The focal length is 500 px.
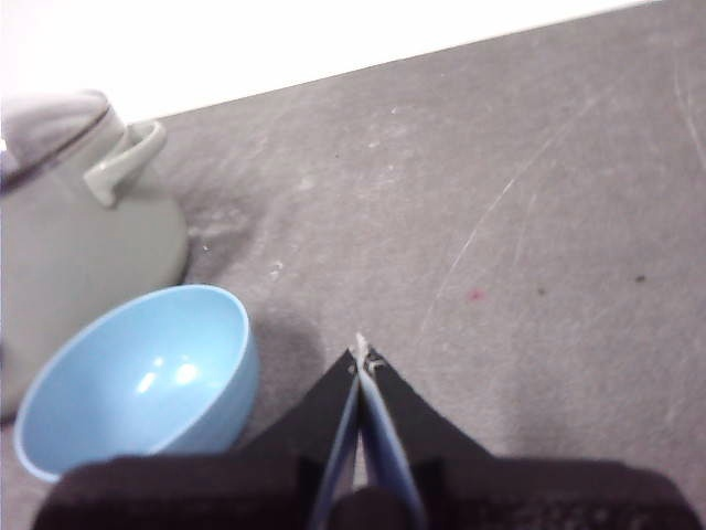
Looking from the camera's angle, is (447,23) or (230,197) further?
(447,23)

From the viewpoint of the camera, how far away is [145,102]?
81.1 cm

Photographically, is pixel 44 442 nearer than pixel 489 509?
No

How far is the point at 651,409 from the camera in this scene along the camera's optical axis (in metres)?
0.222

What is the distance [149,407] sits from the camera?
28.8cm

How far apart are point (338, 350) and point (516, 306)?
0.109m

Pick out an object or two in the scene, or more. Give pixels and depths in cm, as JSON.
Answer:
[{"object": "plate", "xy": [145, 381], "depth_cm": 29.8}, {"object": "steamer", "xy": [77, 211], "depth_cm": 30.0}]

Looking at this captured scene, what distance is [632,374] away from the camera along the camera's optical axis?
237 millimetres

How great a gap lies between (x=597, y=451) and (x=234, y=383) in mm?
162

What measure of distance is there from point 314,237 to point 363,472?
0.217 metres

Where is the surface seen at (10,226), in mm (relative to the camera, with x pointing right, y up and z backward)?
(-192, 20, -273)

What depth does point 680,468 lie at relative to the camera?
0.199 m

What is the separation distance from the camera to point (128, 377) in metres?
0.295

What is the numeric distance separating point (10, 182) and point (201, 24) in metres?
0.547

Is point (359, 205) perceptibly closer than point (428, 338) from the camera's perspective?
No

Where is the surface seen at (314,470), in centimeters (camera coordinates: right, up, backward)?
(-0.6, -2.9, -6.9)

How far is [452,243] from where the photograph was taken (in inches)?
13.98

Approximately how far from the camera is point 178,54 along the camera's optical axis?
2.483 ft
